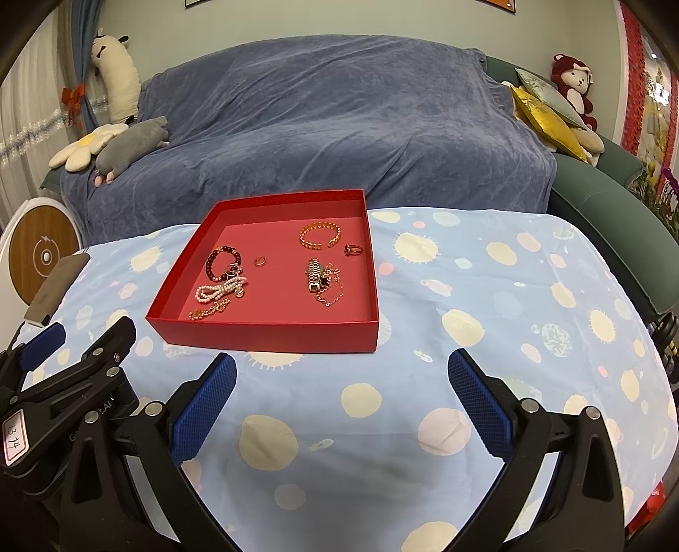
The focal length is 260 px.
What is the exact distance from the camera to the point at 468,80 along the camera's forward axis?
968mm

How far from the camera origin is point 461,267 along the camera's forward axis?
322mm

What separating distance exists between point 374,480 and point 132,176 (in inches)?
47.19

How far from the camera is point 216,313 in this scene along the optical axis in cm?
28.3

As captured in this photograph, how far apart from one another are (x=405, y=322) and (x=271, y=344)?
13.9 centimetres

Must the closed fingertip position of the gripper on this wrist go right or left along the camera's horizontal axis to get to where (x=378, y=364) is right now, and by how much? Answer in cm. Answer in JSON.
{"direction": "right", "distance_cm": 3.6}

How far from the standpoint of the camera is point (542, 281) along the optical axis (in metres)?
0.295

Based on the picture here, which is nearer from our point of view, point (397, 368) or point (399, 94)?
point (397, 368)

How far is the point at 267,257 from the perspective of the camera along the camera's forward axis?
0.350 metres

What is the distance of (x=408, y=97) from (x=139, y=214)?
1.265m

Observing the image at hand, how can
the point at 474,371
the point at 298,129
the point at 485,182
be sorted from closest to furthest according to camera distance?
1. the point at 474,371
2. the point at 485,182
3. the point at 298,129

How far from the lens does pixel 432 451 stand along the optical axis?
0.169 m

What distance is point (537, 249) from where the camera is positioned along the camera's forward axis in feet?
1.129

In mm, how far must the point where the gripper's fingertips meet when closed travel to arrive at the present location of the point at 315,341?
102

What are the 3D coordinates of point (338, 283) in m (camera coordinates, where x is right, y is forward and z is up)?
(-0.002, 0.308, -0.009)

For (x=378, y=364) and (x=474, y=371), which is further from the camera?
(x=378, y=364)

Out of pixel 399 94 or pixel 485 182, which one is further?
pixel 399 94

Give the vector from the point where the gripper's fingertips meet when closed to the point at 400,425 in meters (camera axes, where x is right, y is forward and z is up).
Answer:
(0.050, 0.061, -0.090)

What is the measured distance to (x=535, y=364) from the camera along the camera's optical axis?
0.210 m

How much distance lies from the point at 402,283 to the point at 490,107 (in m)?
1.256

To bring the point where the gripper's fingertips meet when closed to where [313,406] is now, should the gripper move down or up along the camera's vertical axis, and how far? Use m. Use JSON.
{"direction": "down", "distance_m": 0.077}

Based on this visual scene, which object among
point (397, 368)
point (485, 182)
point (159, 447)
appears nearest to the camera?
point (159, 447)

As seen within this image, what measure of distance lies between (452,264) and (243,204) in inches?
12.89

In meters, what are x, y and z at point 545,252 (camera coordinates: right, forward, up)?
(0.346, 0.337, 0.040)

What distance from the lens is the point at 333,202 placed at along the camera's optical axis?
0.390m

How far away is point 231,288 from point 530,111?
4.707 ft

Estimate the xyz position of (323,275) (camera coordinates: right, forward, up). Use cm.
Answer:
(-2.0, 31.5, 0.0)
